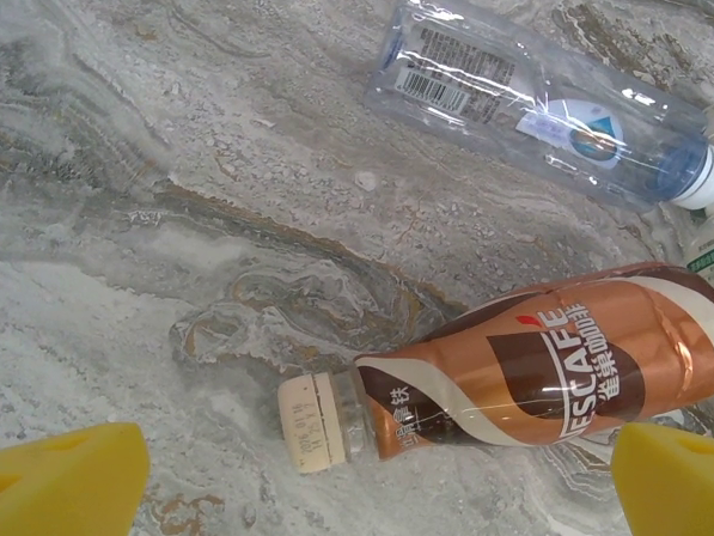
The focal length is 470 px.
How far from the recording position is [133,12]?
22.0 centimetres

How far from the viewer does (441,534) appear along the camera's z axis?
0.179 meters

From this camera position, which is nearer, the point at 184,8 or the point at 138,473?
the point at 138,473

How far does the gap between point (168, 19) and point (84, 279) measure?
0.129 m

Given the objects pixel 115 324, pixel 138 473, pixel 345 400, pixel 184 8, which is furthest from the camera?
pixel 184 8

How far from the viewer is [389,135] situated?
231 millimetres

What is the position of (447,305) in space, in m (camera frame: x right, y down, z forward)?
(0.041, 0.017, 0.210)

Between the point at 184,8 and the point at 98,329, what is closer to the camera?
the point at 98,329

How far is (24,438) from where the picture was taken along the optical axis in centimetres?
15.9

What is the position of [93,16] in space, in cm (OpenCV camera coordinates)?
(-11.8, -11.3, 21.4)

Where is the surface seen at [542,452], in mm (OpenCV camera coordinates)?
(80, 80, 198)

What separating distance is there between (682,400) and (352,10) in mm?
238

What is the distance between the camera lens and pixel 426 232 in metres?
0.219

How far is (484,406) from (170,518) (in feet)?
0.373

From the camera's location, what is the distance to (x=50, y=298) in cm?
17.4

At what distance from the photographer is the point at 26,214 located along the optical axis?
0.181m

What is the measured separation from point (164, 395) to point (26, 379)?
0.149ft

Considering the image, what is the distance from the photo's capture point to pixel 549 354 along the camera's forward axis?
15.1 centimetres

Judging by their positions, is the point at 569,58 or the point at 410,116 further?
the point at 410,116

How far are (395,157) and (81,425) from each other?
0.170 meters

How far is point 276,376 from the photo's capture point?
183 mm

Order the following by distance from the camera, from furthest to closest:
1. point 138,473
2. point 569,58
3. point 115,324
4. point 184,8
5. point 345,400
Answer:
1. point 184,8
2. point 569,58
3. point 115,324
4. point 345,400
5. point 138,473

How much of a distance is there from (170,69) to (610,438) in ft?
0.855
